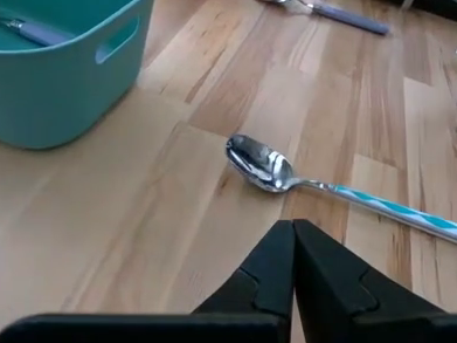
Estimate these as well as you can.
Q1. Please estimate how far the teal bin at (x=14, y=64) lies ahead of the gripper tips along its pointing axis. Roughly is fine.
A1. 8 cm

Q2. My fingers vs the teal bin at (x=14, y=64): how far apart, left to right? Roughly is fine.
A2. Left 12 cm

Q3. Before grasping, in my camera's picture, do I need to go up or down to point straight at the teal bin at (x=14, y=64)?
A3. Up

